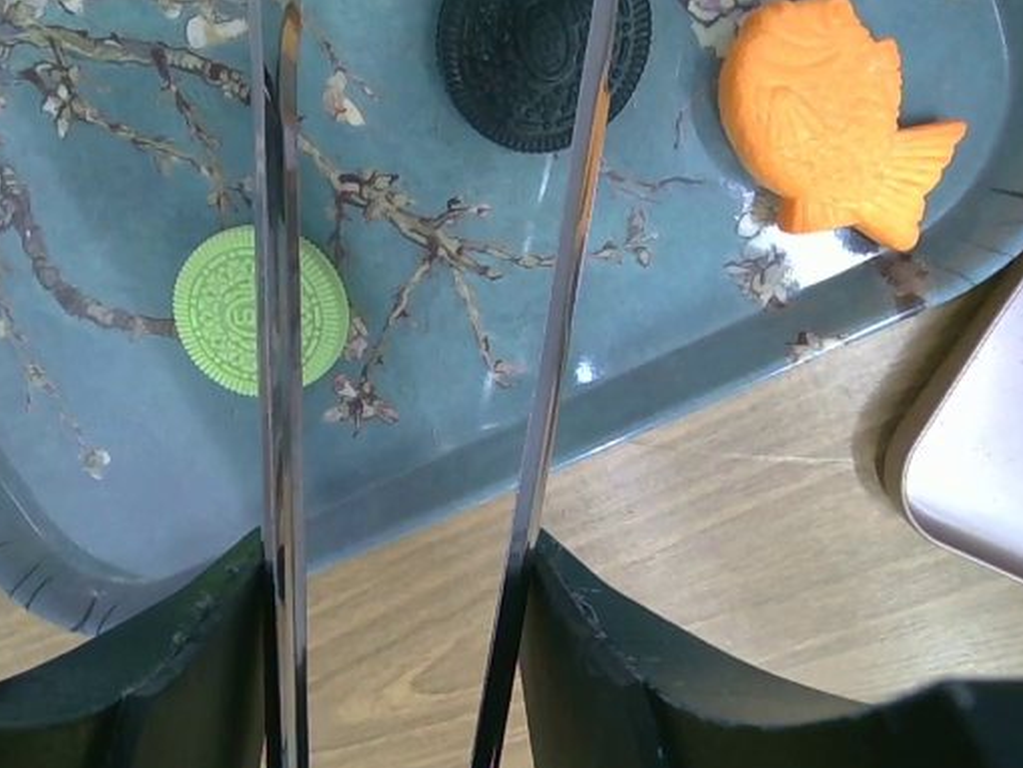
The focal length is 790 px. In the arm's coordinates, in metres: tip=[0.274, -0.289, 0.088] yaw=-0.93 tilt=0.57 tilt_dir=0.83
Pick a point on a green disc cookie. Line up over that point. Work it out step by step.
Green disc cookie: at (217, 313)
Where the gripper would land: (431, 430)
Gap right in the picture ≈ -0.055 m
Gap up in the picture ≈ 0.033 m
Picture right, in the arm's axes = (cos(yaw), sin(yaw)) = (cos(-0.93), sin(-0.93)) = (0.598, -0.802)
Picture up, in the arm's axes = (-sin(yaw), cos(yaw)) = (0.802, 0.598)
Move = gap right × picture right + gap up × picture up = -0.055 × (0.598, -0.802) + 0.033 × (0.802, 0.598) = (-0.006, 0.064) m
New position = tip + move = (0.274, -0.289) + (-0.006, 0.064) = (0.268, -0.225) m
Distance to move = √((-0.006)² + 0.064²) = 0.064 m
Lined up to begin with (within 0.02 m)? 0.064 ≥ 0.02, so no
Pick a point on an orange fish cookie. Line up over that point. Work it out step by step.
Orange fish cookie: at (831, 115)
Where the gripper would land: (431, 430)
Gap right in the picture ≈ 0.087 m
Gap up in the picture ≈ 0.078 m
Picture right, in the arm's axes = (cos(yaw), sin(yaw)) = (cos(-0.93), sin(-0.93)) = (0.598, -0.802)
Picture up, in the arm's axes = (-sin(yaw), cos(yaw)) = (0.802, 0.598)
Move = gap right × picture right + gap up × picture up = 0.087 × (0.598, -0.802) + 0.078 × (0.802, 0.598) = (0.115, -0.023) m
New position = tip + move = (0.274, -0.289) + (0.115, -0.023) = (0.389, -0.312) m
Distance to move = √(0.115² + (-0.023)²) = 0.117 m
Lined up to begin with (within 0.02 m)? 0.117 ≥ 0.02, so no
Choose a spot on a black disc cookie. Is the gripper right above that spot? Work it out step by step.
Black disc cookie: at (530, 35)
Where the gripper would land: (431, 430)
Gap right in the picture ≈ 0.023 m
Gap up in the picture ≈ 0.096 m
Picture right, in the arm's axes = (cos(yaw), sin(yaw)) = (cos(-0.93), sin(-0.93)) = (0.598, -0.802)
Picture up, in the arm's axes = (-sin(yaw), cos(yaw)) = (0.802, 0.598)
Move = gap right × picture right + gap up × picture up = 0.023 × (0.598, -0.802) + 0.096 × (0.802, 0.598) = (0.091, 0.039) m
New position = tip + move = (0.274, -0.289) + (0.091, 0.039) = (0.365, -0.250) m
Distance to move = √(0.091² + 0.039²) = 0.099 m
Lined up (within 0.02 m)? 0.099 ≥ 0.02, so no
